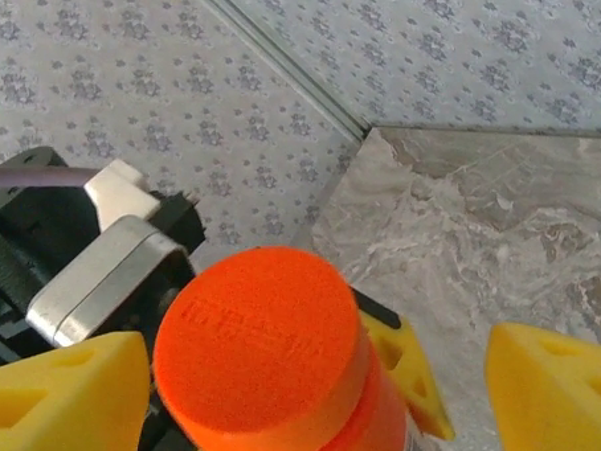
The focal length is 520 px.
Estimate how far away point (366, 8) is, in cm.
66.1
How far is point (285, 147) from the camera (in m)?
0.931
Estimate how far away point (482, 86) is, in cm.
66.6
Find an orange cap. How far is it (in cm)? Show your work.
Position in the image: (262, 355)
Opposite edges: (179, 424), (349, 291)
Size in pixels = √((349 − 179)² + (424 − 291)²) = 216 px
Physical size ≈ 4.7 cm
Distance from the camera = focal length × physical size / size in pixels = 520 × 4.7 / 216 = 11.3 cm
